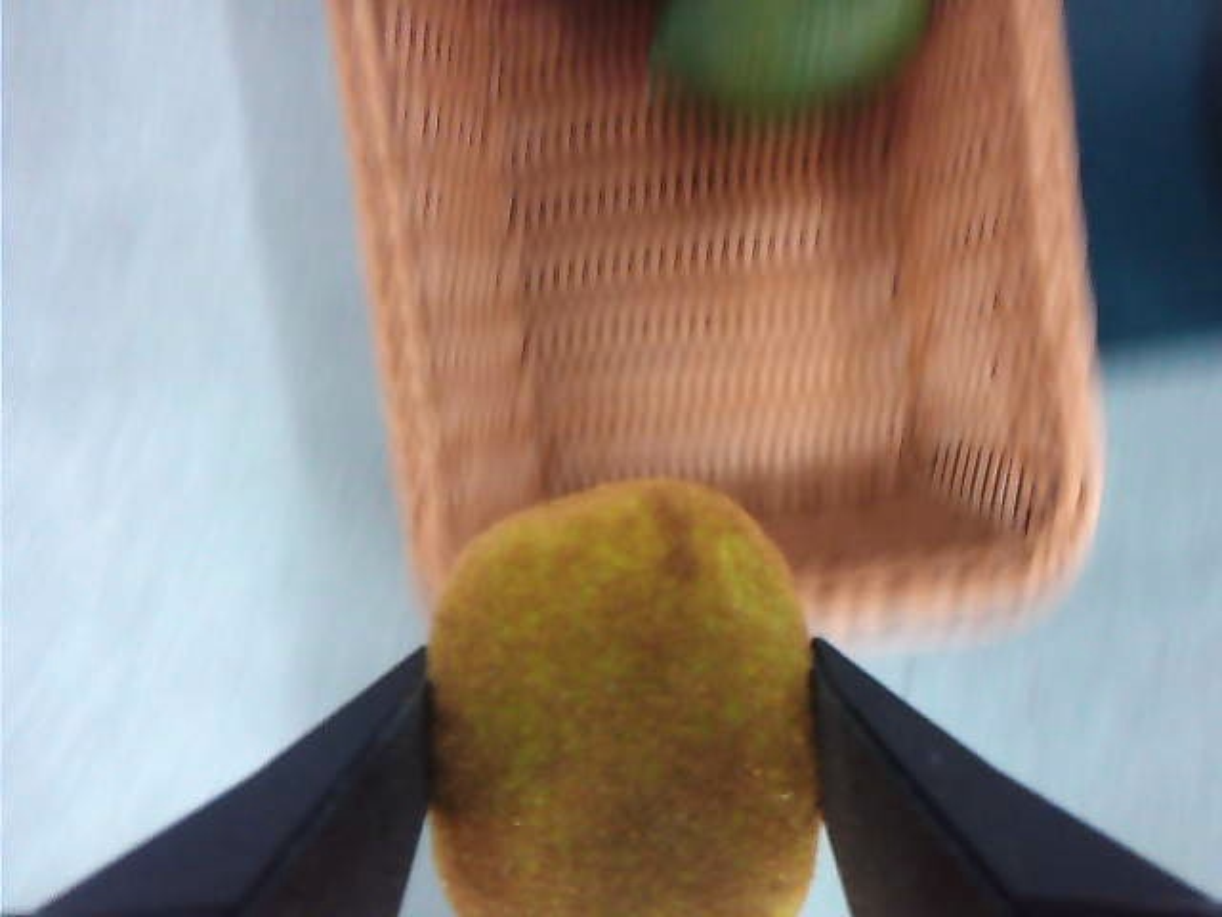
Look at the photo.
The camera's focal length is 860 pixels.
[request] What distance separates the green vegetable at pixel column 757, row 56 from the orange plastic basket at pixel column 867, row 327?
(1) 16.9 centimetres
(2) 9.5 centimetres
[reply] 2
